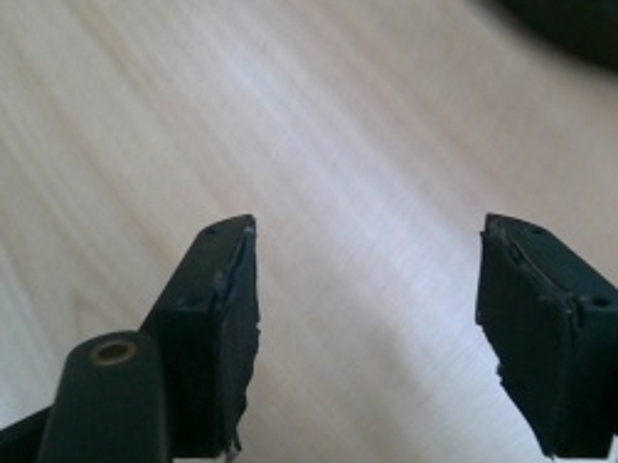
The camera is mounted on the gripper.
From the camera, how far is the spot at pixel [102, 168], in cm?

about 18.7cm

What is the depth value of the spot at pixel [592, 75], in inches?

about 7.4in

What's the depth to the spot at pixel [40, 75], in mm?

about 200mm

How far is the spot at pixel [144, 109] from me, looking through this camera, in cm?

about 19.3cm

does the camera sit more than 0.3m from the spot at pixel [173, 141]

no

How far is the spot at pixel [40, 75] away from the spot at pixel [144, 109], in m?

about 0.043m

